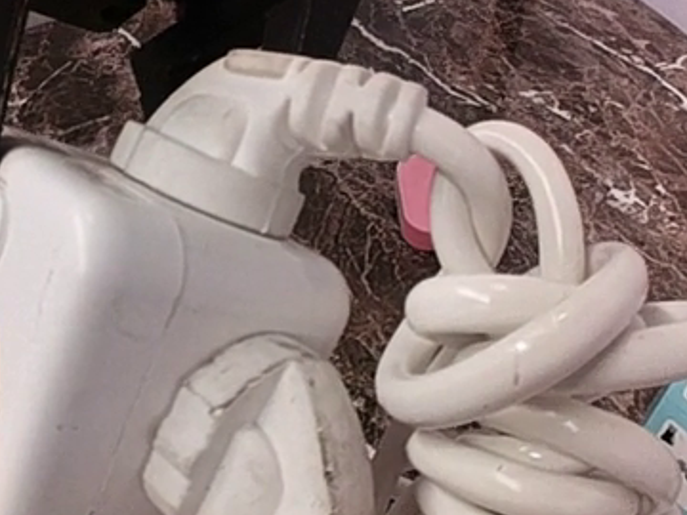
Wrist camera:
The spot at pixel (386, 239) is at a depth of 37.9 cm.
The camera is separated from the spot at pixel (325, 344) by 10.2 cm.
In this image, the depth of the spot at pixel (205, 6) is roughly 15.0 cm.
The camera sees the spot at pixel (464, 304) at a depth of 8.6 cm.
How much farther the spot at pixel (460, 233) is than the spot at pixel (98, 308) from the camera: 2.7 cm.
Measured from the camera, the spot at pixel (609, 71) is 51.0 cm away.
